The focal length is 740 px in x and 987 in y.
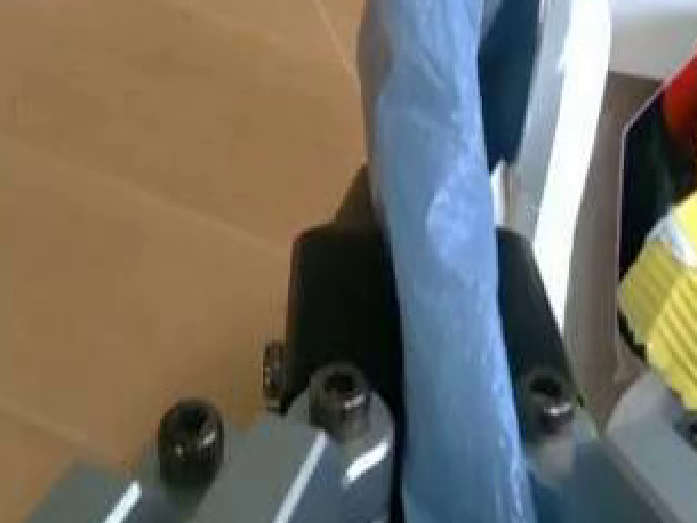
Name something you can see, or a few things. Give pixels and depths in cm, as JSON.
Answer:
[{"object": "liner", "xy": [469, 229], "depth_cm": 10.1}]

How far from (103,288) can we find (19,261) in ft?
0.211

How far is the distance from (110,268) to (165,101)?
0.374 ft

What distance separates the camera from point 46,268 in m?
0.519

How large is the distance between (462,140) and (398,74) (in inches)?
0.47

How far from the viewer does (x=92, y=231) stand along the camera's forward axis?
1.741 ft

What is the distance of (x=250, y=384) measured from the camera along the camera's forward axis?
49.4 centimetres

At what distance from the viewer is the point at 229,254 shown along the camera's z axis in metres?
0.528

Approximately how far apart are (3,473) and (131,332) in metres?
0.102

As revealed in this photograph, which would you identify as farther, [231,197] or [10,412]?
[231,197]

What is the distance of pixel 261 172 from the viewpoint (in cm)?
55.4

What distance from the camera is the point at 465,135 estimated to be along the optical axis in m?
0.104

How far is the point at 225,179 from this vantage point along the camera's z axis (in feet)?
1.807

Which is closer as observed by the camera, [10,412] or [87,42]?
[10,412]

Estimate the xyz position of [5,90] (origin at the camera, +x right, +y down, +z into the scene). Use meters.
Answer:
(-0.270, -0.101, 0.574)

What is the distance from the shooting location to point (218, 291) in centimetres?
51.8

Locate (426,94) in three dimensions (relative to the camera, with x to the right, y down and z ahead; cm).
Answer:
(1.1, -1.8, 10.4)
